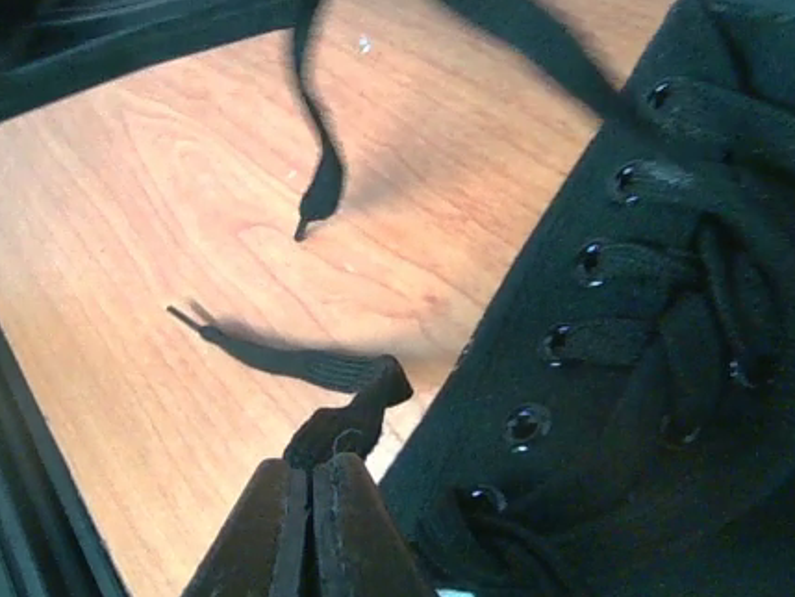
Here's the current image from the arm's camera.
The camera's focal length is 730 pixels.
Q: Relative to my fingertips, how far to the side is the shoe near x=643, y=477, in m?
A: right 0.054 m
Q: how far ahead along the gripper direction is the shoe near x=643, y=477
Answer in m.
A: 0.018 m
